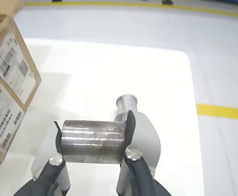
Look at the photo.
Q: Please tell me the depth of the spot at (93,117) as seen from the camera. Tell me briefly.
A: Roughly 33 centimetres.
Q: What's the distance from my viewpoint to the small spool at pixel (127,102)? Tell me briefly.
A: Around 30 centimetres.
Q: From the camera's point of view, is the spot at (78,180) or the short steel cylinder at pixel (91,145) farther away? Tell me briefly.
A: The spot at (78,180), I'd say.
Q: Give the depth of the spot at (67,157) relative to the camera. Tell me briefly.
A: Roughly 11 centimetres.
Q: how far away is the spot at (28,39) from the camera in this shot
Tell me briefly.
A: Close to 49 centimetres.
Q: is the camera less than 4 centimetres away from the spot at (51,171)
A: Nope
